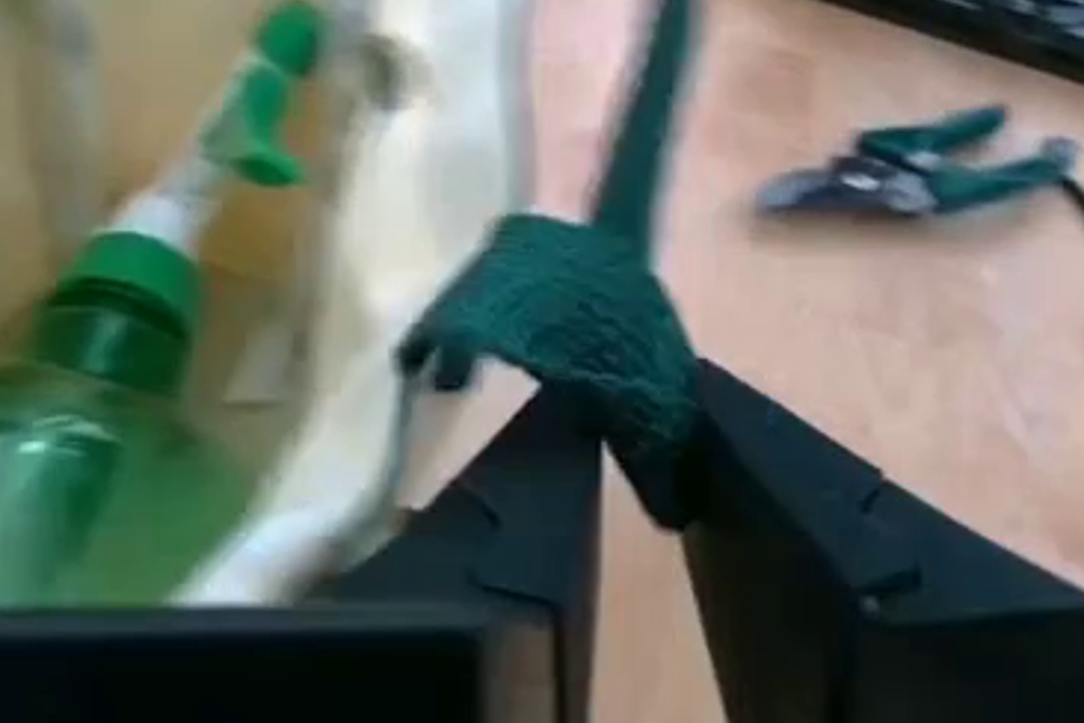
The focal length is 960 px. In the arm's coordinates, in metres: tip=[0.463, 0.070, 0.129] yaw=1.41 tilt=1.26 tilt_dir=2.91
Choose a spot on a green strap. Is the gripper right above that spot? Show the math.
Green strap: pixel (596, 312)
Spot straight below the gripper: (627, 392)
Error right in the image ≈ -0.008 m
Error up in the image ≈ -0.006 m, after correcting for the viewing angle (in raw pixels, the point is above the landing spot)
Image right, in the arm's axes = (cos(yaw), sin(yaw)) = (cos(1.41), sin(1.41)) = (0.160, 0.987)
Image up, in the arm's axes = (-sin(yaw), cos(yaw)) = (-0.987, 0.160)
Move = error right × image right + error up × image up = -0.008 × (0.160, 0.987) + (-0.006) × (-0.987, 0.160) = (0.005, -0.009) m
New position = tip + move = (0.463, 0.070) + (0.005, -0.009) = (0.468, 0.061) m
Length of the move = √(0.005² + (-0.009)²) = 0.010 m
Lined up (within 0.02 m)? 0.010 < 0.02, so yes
